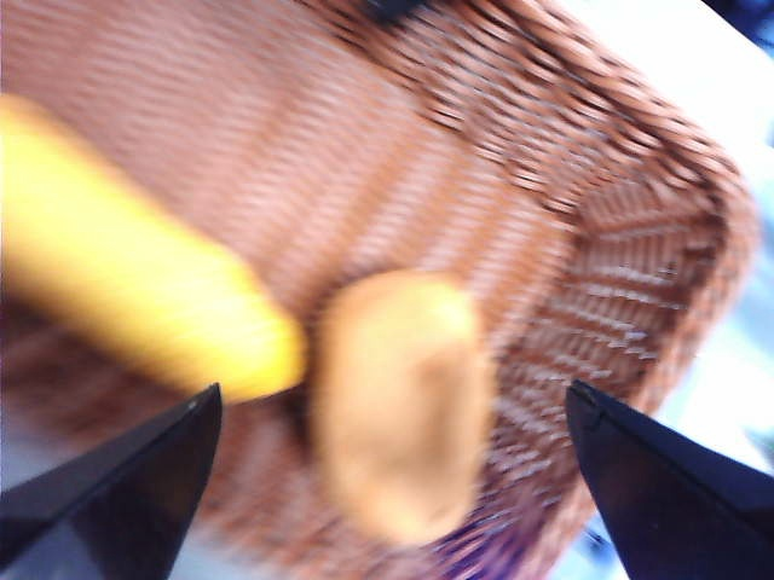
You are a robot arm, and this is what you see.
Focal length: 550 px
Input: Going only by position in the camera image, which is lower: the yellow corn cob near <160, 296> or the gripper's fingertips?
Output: the gripper's fingertips
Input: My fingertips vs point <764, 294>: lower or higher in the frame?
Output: lower
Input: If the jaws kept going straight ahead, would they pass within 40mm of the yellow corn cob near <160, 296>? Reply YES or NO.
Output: NO
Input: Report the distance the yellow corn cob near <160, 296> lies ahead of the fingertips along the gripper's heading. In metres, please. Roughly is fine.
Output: 0.06m
